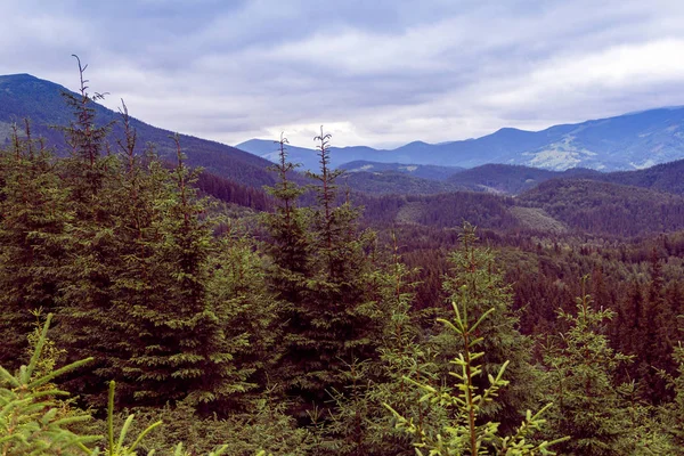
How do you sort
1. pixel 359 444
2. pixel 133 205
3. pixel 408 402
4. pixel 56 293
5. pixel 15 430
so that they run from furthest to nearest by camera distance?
pixel 56 293, pixel 133 205, pixel 359 444, pixel 408 402, pixel 15 430

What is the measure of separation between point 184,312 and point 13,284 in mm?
9206

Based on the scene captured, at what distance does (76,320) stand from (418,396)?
12.0 m

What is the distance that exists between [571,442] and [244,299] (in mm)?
11034

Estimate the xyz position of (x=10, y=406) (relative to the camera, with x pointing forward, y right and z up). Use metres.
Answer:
(2.31, -1.94, -1.04)

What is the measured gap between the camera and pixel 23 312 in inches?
624

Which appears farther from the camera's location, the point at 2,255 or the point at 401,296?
the point at 2,255

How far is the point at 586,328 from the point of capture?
1144 cm

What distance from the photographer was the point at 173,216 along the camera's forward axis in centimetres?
1246

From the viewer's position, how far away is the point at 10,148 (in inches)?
870

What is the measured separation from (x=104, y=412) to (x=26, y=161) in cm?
1184

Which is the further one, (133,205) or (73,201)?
(73,201)

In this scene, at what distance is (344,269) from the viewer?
15.4 meters

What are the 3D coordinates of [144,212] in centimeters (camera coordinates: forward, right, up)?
(1388, -695, 54)

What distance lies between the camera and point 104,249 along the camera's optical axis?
13789 mm

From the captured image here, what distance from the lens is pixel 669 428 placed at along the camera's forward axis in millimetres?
14219

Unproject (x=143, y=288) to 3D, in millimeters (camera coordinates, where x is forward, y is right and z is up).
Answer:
(12711, -6399, -1962)

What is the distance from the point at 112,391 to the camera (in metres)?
1.98

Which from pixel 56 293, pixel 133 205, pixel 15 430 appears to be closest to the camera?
pixel 15 430

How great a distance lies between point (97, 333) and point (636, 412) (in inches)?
799

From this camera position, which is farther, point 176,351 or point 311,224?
point 311,224

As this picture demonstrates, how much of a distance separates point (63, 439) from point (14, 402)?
15.3 inches

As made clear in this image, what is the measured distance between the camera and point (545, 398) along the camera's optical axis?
1102 cm
